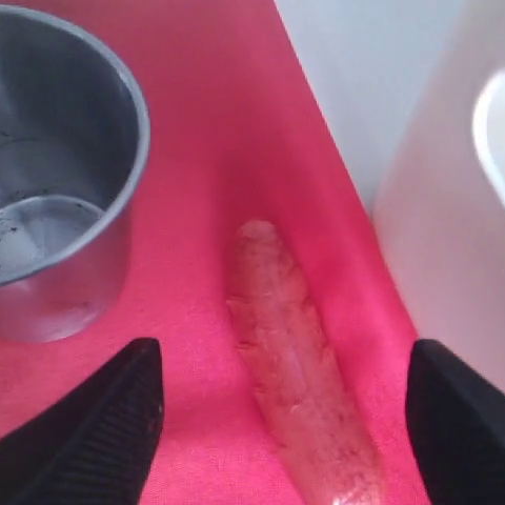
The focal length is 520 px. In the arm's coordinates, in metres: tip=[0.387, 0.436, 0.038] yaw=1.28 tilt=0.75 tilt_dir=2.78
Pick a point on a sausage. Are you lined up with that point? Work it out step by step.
Sausage: pixel (296, 400)
Spot straight below the gripper: (272, 396)
Gap right in the picture ≈ 0.008 m
Gap up in the picture ≈ -0.002 m
Picture right, in the arm's axes = (cos(yaw), sin(yaw)) = (cos(1.28), sin(1.28)) = (0.287, 0.958)
Picture up, in the arm's axes = (-sin(yaw), cos(yaw)) = (-0.958, 0.287)
Move = gap right × picture right + gap up × picture up = 0.008 × (0.287, 0.958) + (-0.002) × (-0.958, 0.287) = (0.004, 0.007) m
Target = tip + move = (0.387, 0.436) + (0.004, 0.007) = (0.391, 0.443) m
Length of the move = √(0.004² + 0.007²) = 0.008 m
Lined up (within 0.02 m)? 0.008 < 0.02, so yes
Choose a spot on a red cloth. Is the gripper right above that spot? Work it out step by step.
Red cloth: pixel (213, 126)
Spot straight below the gripper: (272, 396)
Gap right in the picture ≈ -0.026 m
Gap up in the picture ≈ 0.107 m
Picture right, in the arm's axes = (cos(yaw), sin(yaw)) = (cos(1.28), sin(1.28)) = (0.287, 0.958)
Picture up, in the arm's axes = (-sin(yaw), cos(yaw)) = (-0.958, 0.287)
Move = gap right × picture right + gap up × picture up = -0.026 × (0.287, 0.958) + 0.107 × (-0.958, 0.287) = (-0.110, 0.006) m
Target = tip + move = (0.387, 0.436) + (-0.110, 0.006) = (0.277, 0.442) m
Length of the move = √((-0.110)² + 0.006²) = 0.110 m
Lined up (within 0.02 m)? 0.110 ≥ 0.02, so no
